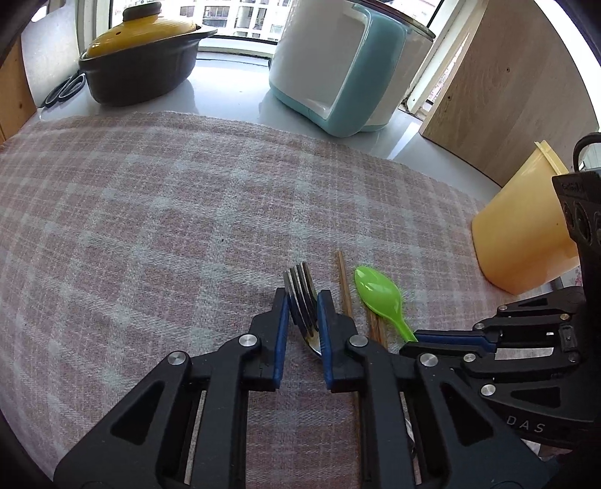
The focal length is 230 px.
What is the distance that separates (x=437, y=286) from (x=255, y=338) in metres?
0.154

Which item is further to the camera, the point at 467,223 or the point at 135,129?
the point at 467,223

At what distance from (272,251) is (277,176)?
62mm

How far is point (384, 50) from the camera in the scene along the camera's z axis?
0.119 metres

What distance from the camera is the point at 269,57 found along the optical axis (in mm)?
306

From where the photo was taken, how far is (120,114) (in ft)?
0.538

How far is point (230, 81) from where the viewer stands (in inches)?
9.57

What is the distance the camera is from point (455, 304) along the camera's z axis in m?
0.160

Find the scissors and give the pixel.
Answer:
(63, 90)

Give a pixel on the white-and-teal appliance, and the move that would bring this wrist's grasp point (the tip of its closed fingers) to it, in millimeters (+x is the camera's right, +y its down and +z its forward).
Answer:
(337,72), offset (32, -180, 34)

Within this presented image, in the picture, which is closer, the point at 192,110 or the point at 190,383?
the point at 190,383

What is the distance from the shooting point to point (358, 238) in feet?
0.534

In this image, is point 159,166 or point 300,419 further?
point 159,166

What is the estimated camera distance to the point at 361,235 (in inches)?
6.51

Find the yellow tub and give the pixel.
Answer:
[526,233]

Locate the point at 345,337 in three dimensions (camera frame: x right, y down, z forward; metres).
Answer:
(0.017, 0.038, 0.082)

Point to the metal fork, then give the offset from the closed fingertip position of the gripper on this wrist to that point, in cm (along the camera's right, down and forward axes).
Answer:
[301,289], offset (0.0, -0.7, -0.9)

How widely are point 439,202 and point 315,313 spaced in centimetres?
19.5

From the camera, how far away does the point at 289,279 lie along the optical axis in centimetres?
12.4

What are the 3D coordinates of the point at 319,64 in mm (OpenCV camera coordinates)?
(16, -160, 170)

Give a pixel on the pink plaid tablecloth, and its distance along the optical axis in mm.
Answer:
[157,225], 125 mm

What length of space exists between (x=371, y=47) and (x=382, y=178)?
12.3 centimetres
